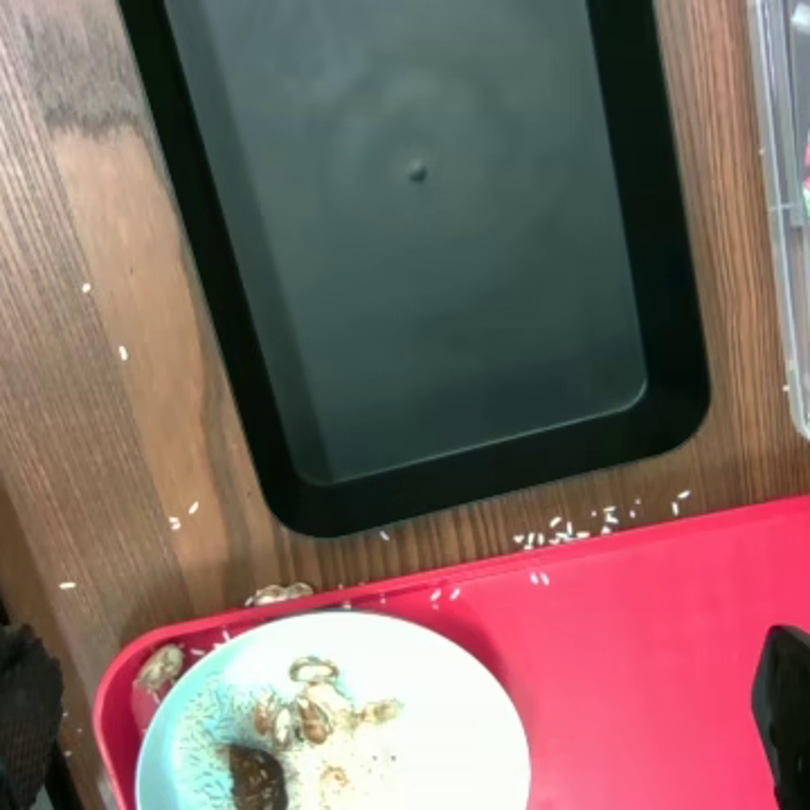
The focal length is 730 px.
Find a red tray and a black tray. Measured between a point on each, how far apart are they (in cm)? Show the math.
Red tray: at (613, 622), depth ≈ 36.0 cm
Black tray: at (417, 145), depth ≈ 30.8 cm
Difference in the image plane ≈ 23.8 cm
Depth difference = 36.0 − 30.8 = 5.2 cm
Straight-line distance = √(difference in the image plane² + depth difference²) = √(23.8² + 5.2²) = 24.4 cm
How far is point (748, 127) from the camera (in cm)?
31.9
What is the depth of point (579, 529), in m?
0.350
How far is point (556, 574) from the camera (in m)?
0.353
